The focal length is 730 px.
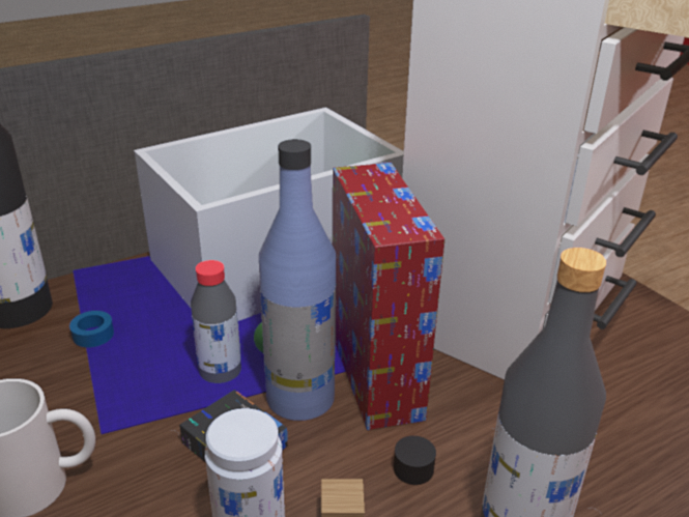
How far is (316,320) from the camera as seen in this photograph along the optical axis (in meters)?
0.72

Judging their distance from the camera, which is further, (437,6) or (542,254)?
(542,254)

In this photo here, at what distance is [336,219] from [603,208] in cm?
28.9

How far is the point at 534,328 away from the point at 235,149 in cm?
49.4

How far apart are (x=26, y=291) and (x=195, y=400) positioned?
0.897 feet

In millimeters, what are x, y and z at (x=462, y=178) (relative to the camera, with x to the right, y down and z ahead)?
(123, -83, 762)

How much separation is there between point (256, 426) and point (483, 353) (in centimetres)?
33.8

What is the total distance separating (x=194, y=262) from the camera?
885 mm

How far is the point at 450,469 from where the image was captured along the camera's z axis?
730mm

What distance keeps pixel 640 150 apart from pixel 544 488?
45.3cm

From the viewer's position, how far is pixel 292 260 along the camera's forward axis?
0.68m

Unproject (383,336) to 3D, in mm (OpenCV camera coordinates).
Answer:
(38, 75, 708)

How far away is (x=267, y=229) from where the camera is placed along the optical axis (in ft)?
2.92

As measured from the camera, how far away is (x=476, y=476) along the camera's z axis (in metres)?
0.72

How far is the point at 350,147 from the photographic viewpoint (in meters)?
1.06

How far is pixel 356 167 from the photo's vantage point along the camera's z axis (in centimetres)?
79.1

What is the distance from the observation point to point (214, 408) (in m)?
0.76

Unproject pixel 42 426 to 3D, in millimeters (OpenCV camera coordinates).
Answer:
(-272, 151, 653)

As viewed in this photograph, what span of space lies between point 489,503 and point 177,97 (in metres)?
0.92
